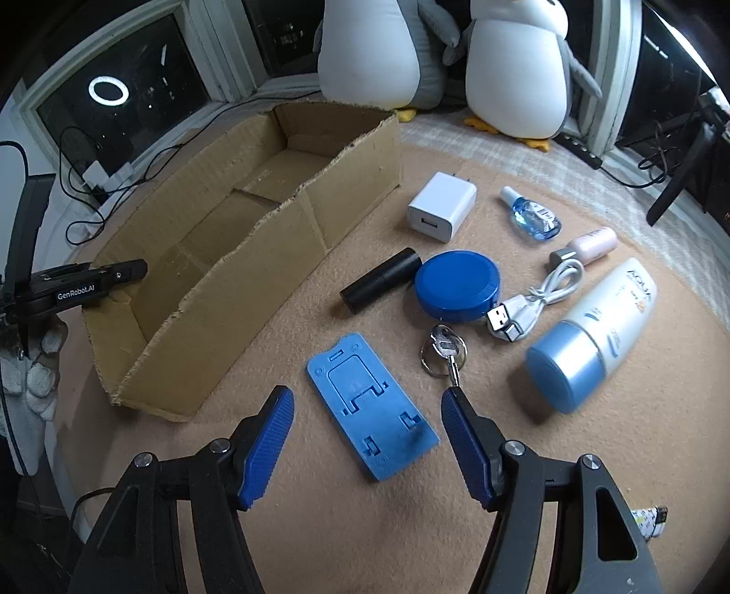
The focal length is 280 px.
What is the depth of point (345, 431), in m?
0.141
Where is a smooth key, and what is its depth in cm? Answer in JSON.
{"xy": [445, 350], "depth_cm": 14.5}
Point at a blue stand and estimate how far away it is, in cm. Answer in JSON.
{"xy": [372, 407], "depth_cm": 13.9}
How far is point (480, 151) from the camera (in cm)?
23.7
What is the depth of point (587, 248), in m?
0.150
